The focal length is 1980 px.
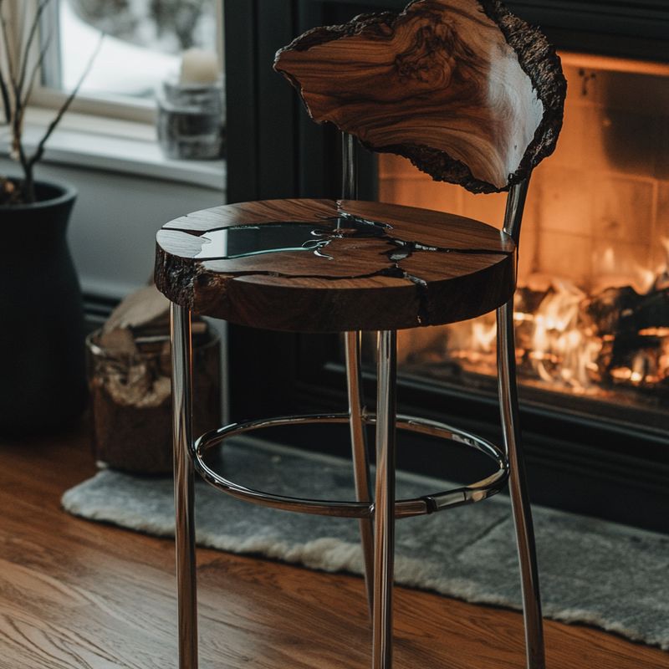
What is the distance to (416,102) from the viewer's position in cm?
228

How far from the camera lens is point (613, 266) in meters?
3.16

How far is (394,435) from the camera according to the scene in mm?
1878

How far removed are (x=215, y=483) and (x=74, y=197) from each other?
1.75 meters

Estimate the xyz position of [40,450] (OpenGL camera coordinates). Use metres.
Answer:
(-0.55, -0.22, -3.72)

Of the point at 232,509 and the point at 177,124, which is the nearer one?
the point at 232,509

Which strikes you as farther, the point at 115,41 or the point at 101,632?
the point at 115,41

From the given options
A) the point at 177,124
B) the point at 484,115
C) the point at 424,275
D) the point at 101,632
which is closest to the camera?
the point at 424,275

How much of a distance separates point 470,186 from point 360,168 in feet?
3.69

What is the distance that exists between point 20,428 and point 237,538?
75 centimetres

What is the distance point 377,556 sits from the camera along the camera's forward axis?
1909 millimetres

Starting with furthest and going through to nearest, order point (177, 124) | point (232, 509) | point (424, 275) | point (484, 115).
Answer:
1. point (177, 124)
2. point (232, 509)
3. point (484, 115)
4. point (424, 275)

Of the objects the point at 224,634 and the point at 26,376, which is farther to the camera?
the point at 26,376

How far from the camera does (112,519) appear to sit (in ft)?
10.7

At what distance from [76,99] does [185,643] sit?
8.24ft

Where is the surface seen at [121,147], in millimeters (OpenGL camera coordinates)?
(-443, 389, -4115)

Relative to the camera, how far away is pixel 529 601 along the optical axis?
2284mm

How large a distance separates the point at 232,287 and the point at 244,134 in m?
1.67

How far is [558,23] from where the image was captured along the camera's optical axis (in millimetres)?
2937

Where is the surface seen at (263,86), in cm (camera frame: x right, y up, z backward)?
(-12, 42, -338)

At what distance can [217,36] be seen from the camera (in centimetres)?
418

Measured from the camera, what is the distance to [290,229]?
2.11m

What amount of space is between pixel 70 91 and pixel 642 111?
1.87 meters
